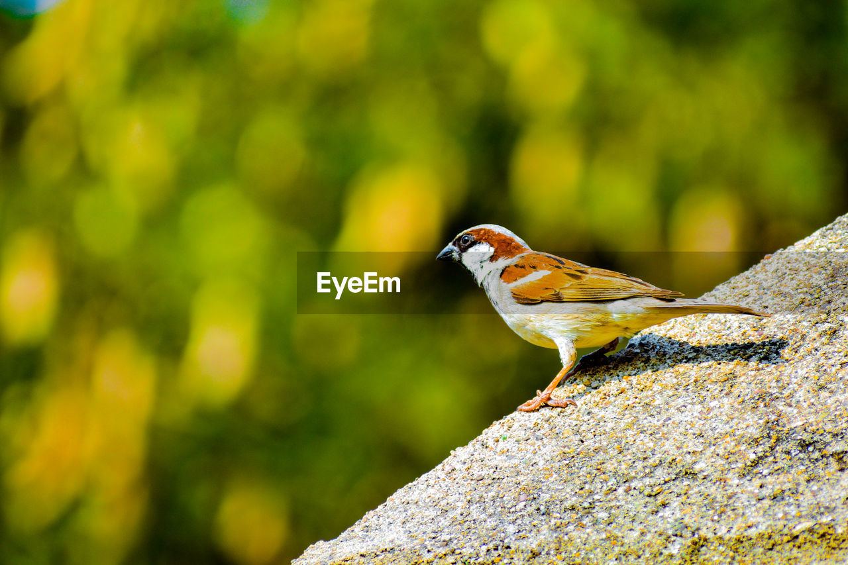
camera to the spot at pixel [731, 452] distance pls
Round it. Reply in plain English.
That's 0.34 meters.
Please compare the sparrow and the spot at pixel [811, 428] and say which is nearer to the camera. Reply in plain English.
Pretty sure it's the spot at pixel [811, 428].
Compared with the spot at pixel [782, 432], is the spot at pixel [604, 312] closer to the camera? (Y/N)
N
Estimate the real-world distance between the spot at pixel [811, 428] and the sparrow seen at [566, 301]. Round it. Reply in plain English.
It's about 0.12 meters.
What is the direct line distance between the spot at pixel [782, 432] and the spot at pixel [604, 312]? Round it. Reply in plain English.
It's about 0.09 meters.
